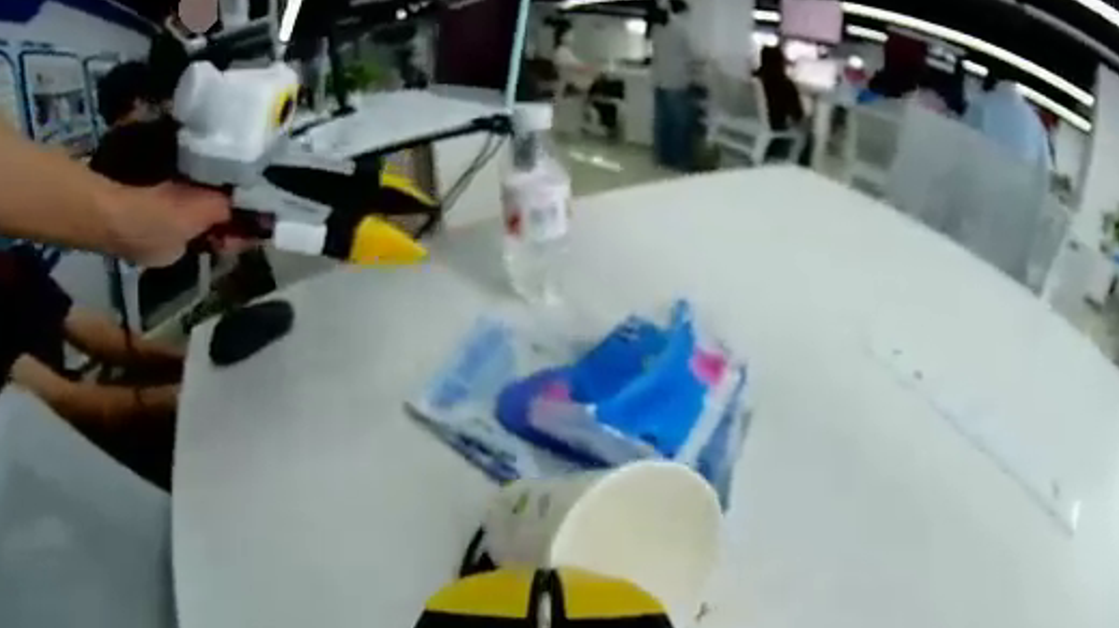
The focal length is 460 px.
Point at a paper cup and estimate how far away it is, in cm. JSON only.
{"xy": [638, 521], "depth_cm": 13.5}
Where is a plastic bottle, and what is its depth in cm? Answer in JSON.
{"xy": [539, 181], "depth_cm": 34.9}
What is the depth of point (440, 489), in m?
0.266
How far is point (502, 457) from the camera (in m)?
0.274
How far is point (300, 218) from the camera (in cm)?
23.3
